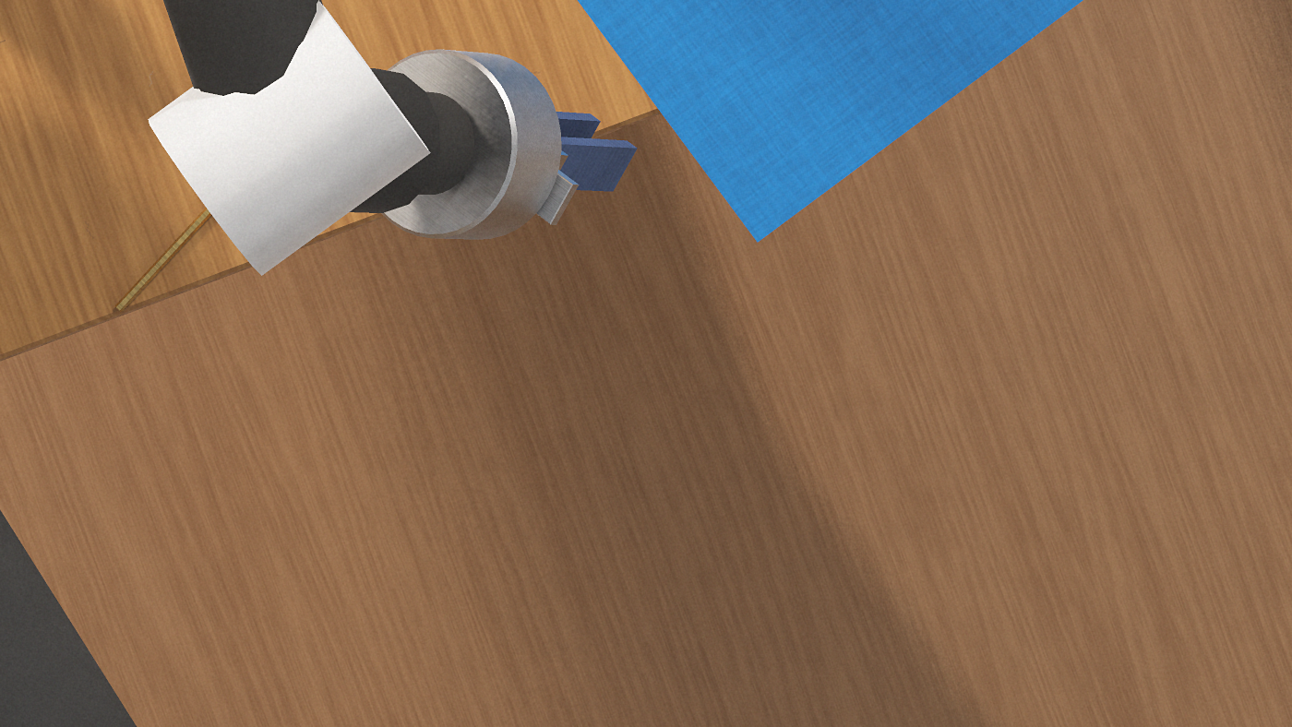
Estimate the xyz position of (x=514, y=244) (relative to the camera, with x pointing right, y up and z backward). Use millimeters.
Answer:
(-80, 73, -3342)

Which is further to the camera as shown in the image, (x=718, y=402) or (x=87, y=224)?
(x=718, y=402)

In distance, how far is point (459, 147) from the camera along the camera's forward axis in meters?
2.337

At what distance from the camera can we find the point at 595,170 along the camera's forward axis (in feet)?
8.067

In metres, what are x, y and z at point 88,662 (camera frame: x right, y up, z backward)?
(-0.210, -0.113, -2.065)

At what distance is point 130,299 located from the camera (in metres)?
2.604

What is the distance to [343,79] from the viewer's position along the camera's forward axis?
222.2cm

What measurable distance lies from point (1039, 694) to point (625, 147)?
95.7 centimetres

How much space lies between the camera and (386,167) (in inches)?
88.29

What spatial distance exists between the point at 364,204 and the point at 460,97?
0.293 ft

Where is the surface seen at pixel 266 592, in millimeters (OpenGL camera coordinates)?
(-232, -140, -3343)

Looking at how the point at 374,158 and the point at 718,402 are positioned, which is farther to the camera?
the point at 718,402

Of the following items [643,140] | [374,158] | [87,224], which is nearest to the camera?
[374,158]

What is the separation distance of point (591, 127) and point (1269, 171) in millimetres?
949

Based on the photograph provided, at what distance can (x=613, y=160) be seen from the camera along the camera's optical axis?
246.7 centimetres

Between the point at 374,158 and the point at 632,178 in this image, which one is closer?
the point at 374,158

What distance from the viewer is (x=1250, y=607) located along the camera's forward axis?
334.3 cm

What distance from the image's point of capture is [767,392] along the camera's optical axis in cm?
334.3

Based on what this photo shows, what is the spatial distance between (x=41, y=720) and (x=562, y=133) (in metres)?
0.522

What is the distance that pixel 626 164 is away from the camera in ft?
8.133

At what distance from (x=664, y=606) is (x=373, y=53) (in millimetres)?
806

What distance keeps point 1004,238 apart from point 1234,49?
181 mm

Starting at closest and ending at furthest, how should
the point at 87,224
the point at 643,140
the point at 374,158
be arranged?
the point at 374,158
the point at 87,224
the point at 643,140
